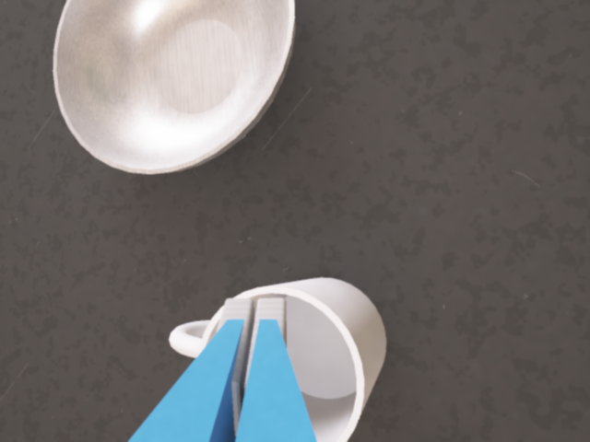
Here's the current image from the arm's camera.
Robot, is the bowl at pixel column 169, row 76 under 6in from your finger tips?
No
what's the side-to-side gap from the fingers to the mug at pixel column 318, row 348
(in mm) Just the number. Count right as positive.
26
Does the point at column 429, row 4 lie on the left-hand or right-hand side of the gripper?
right
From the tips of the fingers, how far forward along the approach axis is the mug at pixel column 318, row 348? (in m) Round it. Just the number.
0.13
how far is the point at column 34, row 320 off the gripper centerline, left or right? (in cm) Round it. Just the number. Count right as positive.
-21
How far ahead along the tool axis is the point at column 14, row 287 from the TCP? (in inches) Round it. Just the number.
9
